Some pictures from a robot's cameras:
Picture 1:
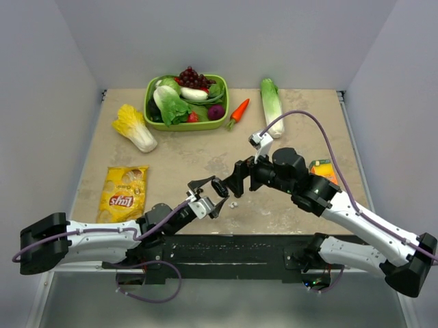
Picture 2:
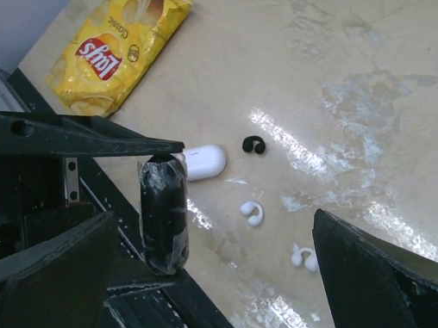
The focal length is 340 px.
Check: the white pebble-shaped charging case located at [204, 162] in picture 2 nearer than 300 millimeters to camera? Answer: No.
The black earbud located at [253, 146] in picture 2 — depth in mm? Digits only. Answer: 402
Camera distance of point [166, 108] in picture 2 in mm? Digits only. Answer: 468
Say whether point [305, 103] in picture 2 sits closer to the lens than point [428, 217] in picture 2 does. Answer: No.
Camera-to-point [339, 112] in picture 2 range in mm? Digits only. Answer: 378
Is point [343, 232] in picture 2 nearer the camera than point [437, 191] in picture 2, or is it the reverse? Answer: point [343, 232] in picture 2
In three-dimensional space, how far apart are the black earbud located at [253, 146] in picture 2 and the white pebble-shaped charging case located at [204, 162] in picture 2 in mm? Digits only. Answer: 61
